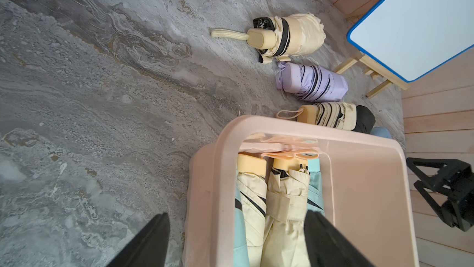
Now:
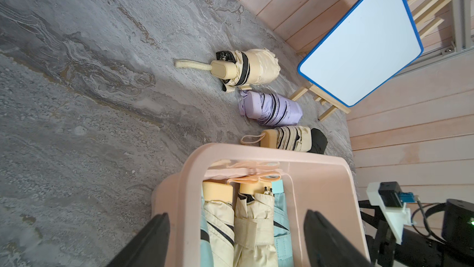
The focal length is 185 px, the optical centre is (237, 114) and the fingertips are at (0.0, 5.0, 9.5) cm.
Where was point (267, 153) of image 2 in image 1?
[305, 129]
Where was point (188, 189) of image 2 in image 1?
[223, 159]
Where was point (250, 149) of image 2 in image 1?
[286, 123]
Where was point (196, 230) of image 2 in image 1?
[231, 200]
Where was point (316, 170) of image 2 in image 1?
[359, 151]
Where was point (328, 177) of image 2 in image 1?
[374, 159]
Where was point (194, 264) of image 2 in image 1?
[228, 230]
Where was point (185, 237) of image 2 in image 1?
[220, 205]
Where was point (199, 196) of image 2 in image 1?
[234, 167]
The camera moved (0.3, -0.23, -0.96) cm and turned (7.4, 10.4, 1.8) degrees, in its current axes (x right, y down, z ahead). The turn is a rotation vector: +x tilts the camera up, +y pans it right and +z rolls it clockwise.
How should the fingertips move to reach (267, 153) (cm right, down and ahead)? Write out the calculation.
In image 1: (305, 129)
Lens distortion: small
Without the rotation = (305, 129) rotated by (-7.4, -10.4, -1.8) degrees = (270, 151)
Shift in x = 270 − 267 = 3 px, too small to triangulate
Depth by eye ≈ 17.1 cm
Right of the camera ≈ 2.8 cm
Down from the camera ≈ 3.3 cm
From the fingertips = (right, down, depth) − fingertips = (2.8, 3.3, 17.1) − (0.0, 5.0, 9.5) = (2.8, -1.7, 7.6) cm
Is that point where the fingertips would close? no
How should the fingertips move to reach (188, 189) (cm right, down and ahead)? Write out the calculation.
In image 1: (223, 159)
Lens distortion: small
Without the rotation = (223, 159) rotated by (-7.4, -10.4, -1.8) degrees = (189, 188)
Shift in x = 189 − 188 = 1 px, too small to triangulate
Depth by eye ≈ 11.3 cm
Right of the camera ≈ -3.0 cm
Down from the camera ≈ 4.2 cm
From the fingertips = (right, down, depth) − fingertips = (-3.0, 4.2, 11.3) − (0.0, 5.0, 9.5) = (-3.0, -0.8, 1.8) cm
Is that point where the fingertips would close? no
